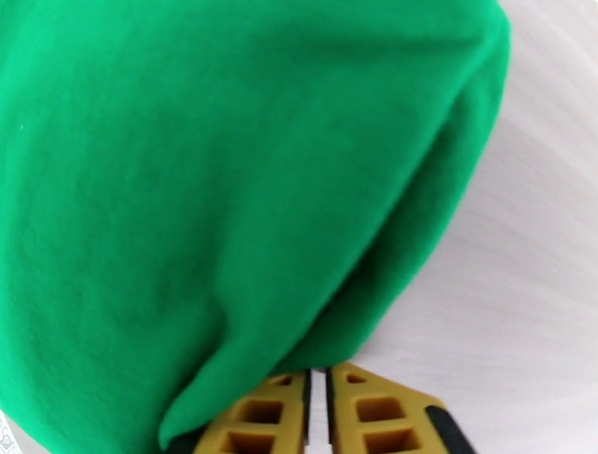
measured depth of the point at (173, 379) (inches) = 3
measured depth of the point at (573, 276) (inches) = 4
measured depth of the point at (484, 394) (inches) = 4
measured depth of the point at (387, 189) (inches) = 3
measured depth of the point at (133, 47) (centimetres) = 6
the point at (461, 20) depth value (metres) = 0.06
